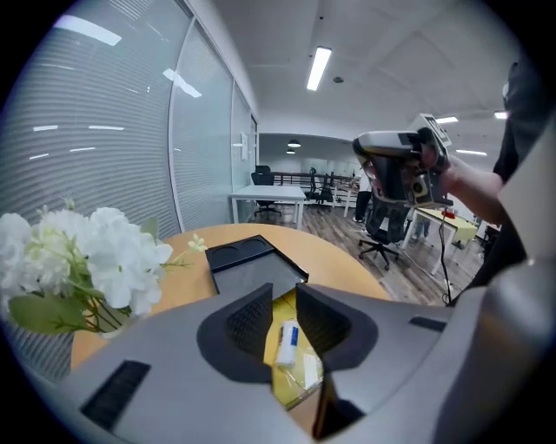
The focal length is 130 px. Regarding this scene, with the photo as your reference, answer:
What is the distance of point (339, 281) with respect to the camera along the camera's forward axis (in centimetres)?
37.6

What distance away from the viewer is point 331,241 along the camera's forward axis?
2.124 meters

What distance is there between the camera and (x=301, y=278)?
1.013 feet

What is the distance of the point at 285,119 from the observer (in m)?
3.092

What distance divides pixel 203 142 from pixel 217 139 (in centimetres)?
29.3

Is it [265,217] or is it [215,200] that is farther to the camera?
[265,217]

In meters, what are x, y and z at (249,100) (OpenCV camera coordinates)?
(-0.583, -2.374, 1.994)

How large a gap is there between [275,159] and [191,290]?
213.85 inches

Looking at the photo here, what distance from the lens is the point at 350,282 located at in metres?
0.367

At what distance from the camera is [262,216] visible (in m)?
3.171

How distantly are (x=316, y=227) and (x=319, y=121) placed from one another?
9.847 feet

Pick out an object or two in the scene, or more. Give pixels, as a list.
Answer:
- yellow tray (306,374)

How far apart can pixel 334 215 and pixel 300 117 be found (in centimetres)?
288.0

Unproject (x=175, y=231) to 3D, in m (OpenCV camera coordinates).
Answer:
(-0.709, 0.075, 0.761)

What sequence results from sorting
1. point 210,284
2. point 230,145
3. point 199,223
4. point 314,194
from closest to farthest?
point 210,284
point 199,223
point 230,145
point 314,194

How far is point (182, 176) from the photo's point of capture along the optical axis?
2.544 feet

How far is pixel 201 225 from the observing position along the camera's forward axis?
1.082 metres

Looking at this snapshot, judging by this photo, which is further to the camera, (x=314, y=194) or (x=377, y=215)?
(x=314, y=194)
